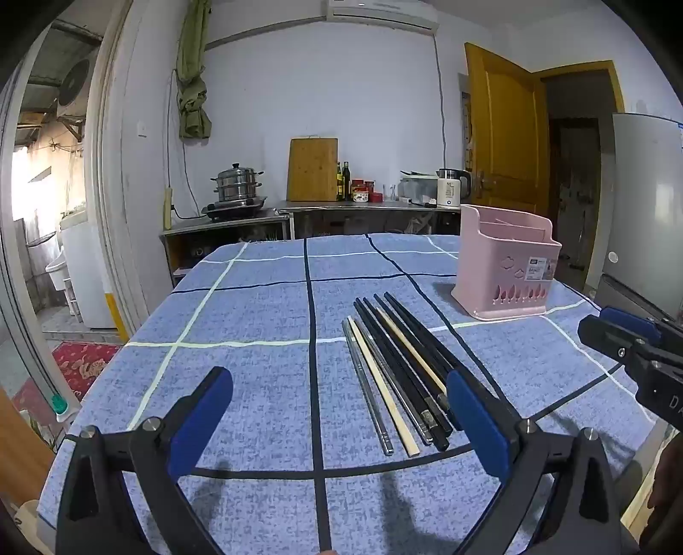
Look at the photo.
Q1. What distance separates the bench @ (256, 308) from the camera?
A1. 13.6 inches

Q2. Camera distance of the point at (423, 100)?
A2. 57.2 inches

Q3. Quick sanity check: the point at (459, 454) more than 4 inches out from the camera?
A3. yes

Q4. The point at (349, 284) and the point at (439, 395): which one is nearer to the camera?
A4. the point at (439, 395)

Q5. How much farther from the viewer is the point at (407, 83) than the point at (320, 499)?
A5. 49.8 inches

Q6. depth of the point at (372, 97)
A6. 56.3 inches

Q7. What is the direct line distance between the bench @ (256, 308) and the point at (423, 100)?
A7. 76.4 inches

